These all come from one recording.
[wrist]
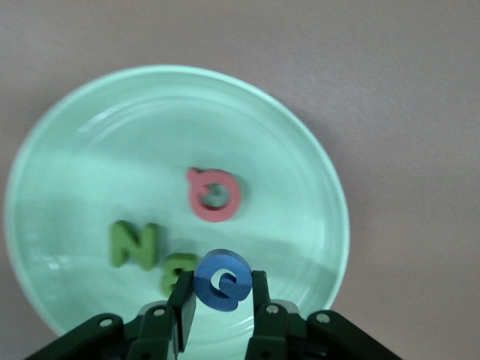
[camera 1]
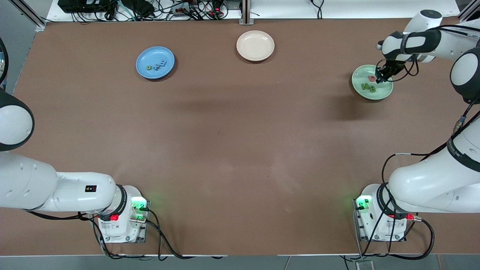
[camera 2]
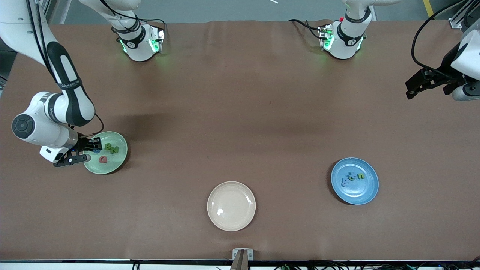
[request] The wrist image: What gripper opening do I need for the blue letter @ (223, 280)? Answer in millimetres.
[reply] About 29 millimeters.
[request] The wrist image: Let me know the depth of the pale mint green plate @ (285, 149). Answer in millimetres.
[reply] About 171 millimeters.
